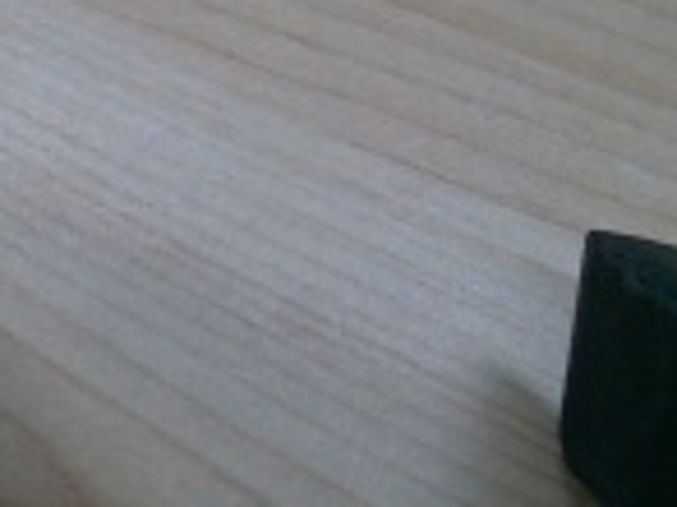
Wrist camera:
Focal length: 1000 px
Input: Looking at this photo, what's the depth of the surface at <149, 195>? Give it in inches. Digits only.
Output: 4.7
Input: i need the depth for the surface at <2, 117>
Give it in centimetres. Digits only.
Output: 12.0
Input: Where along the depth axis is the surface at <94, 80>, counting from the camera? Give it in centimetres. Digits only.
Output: 12.5
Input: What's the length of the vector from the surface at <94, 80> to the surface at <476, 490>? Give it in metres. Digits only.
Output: 0.067
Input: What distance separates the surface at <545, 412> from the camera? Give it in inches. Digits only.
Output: 4.5
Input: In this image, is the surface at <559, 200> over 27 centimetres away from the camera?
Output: No.
